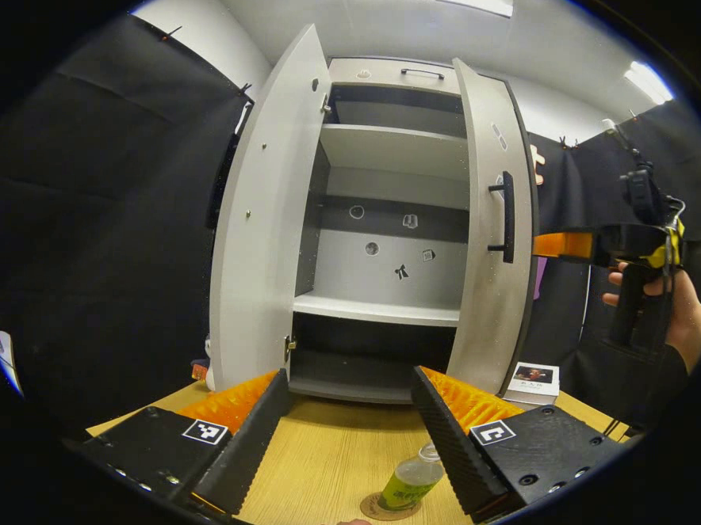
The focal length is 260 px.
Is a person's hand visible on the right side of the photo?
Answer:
Yes, a hand is visible on the right side, holding a black device.
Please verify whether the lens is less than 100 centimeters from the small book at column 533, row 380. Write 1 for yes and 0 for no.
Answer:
1
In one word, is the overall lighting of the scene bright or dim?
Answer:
Bright
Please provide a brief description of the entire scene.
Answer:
A cabinet with open doors and mostly bare shelves stands on a light wooden surface, with black fabric hanging on both sides. Two black and orange gripper jaws extend from the bottom of the view, near a bottle with a green label. On the right, a hand holds another black and orange gripper device.
